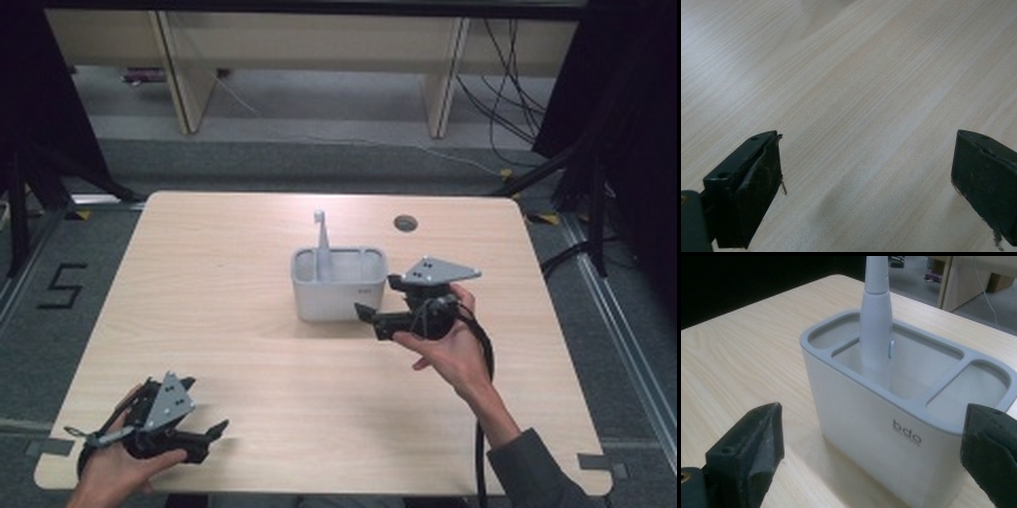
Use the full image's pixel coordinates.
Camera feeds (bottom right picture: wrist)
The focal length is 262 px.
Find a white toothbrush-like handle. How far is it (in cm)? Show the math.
Position in the image: (876, 313)
Edges: (861, 323), (892, 323)
Span in the image = 892 − 861 = 31 px
Real span ≈ 2.2 cm
Depth = focal length × real span / span in the image = 262 × 2.2 / 31 = 18.6 cm
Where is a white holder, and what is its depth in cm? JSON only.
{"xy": [906, 413], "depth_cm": 14.6}
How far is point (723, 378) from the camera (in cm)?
34.7
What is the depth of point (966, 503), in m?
0.220
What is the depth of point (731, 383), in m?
0.339
